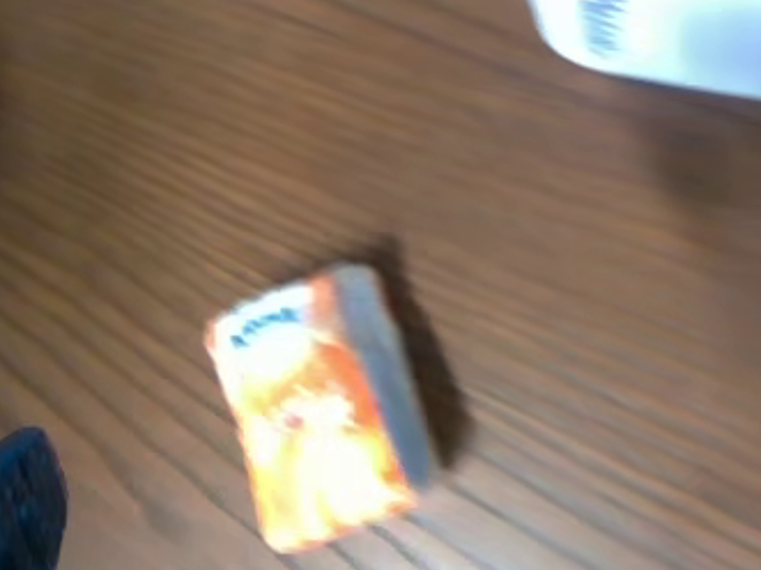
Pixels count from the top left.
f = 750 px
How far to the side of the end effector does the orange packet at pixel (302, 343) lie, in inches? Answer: left by 1.4 in
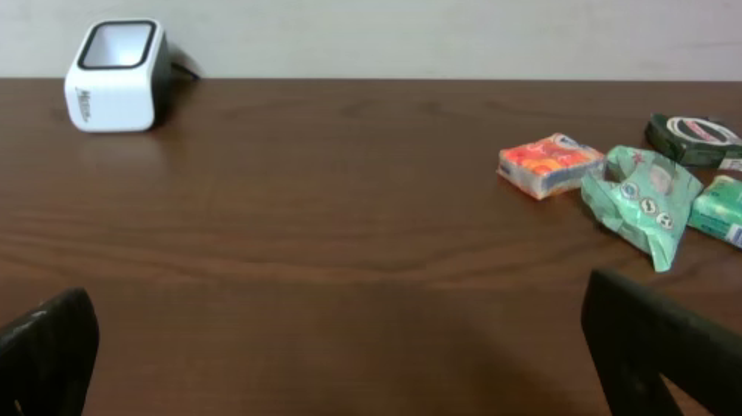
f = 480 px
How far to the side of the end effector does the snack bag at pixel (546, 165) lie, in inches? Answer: right by 7.0 in
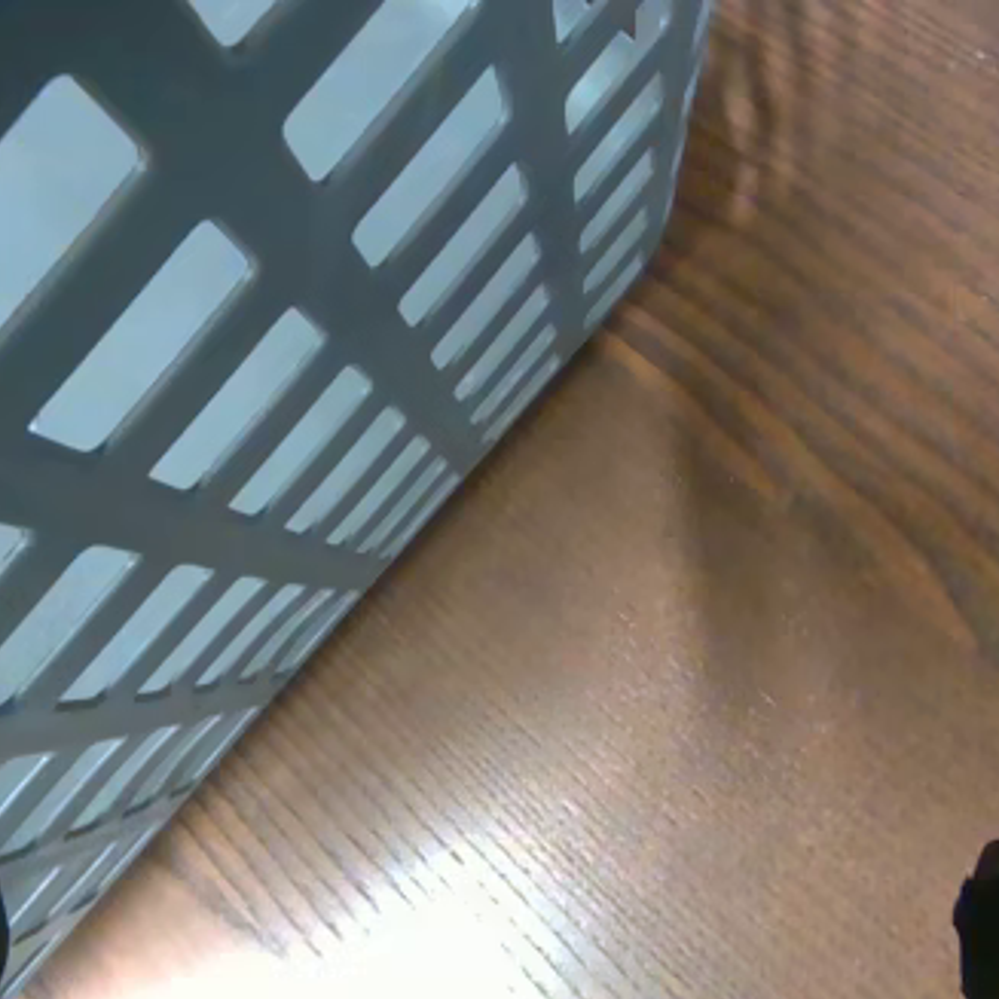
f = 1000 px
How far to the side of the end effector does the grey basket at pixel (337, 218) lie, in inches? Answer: left by 0.5 in
